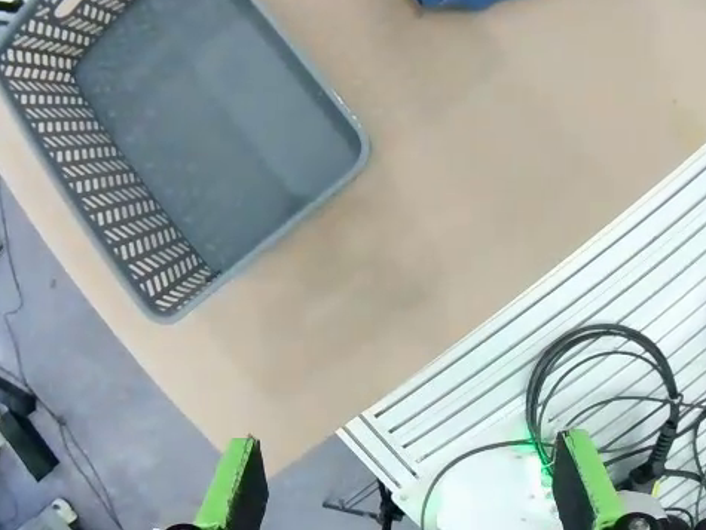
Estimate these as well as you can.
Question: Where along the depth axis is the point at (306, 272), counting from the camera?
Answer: Roughly 20.2 inches.

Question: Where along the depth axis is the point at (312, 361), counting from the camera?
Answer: Roughly 21.0 inches.

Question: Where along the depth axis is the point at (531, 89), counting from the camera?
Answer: Roughly 17.6 inches.

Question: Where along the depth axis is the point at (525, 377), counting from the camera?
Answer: Roughly 25.7 inches.

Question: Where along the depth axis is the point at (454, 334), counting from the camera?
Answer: Roughly 19.9 inches.

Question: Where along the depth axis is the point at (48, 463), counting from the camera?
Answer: Roughly 65.2 inches.

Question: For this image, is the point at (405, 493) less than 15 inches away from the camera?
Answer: No.

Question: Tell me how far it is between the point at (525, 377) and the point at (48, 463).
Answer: Roughly 70.0 inches.

